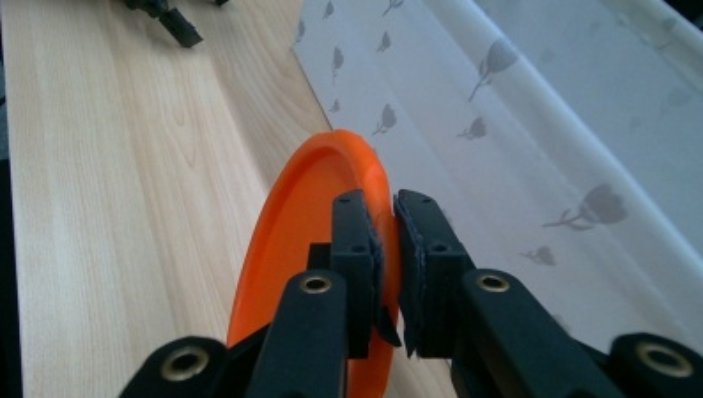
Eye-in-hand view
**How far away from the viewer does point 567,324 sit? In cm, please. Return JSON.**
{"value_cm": 20.2}

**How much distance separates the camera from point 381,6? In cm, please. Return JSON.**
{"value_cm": 28.0}

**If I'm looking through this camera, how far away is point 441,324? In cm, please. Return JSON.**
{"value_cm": 8.0}

